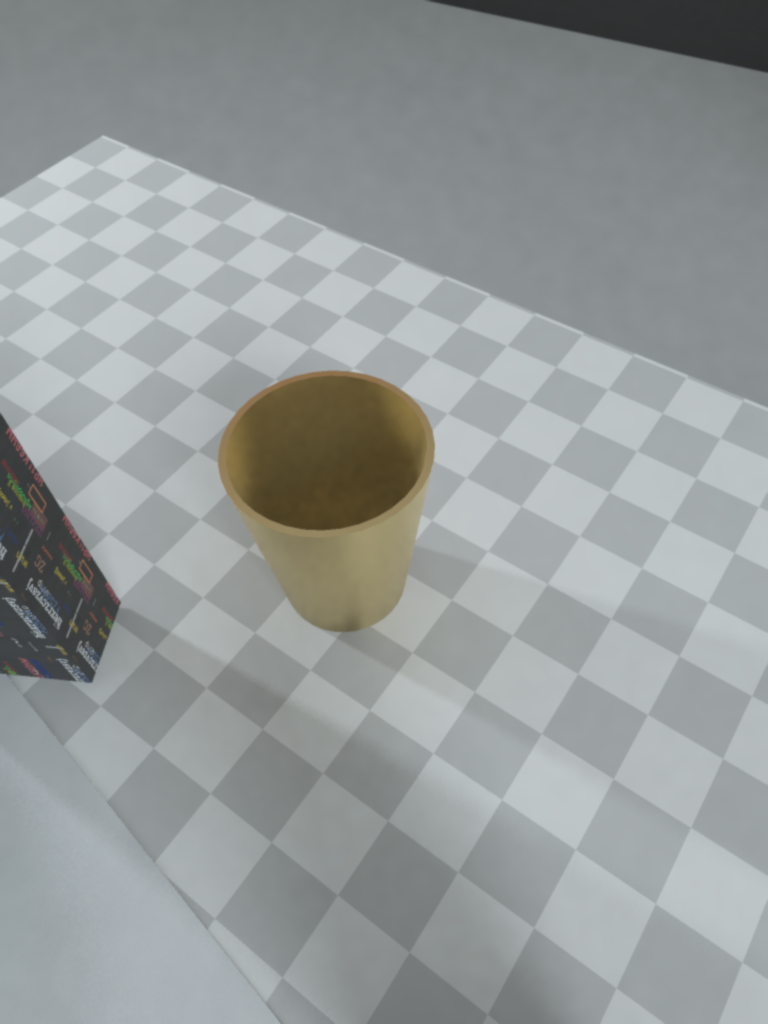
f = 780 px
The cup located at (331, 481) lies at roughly 0.364 m from the camera.
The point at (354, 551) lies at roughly 0.287 m from the camera.
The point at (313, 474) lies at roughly 0.358 m from the camera.
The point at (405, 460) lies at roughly 0.330 m from the camera.
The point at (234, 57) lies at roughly 2.465 m from the camera.
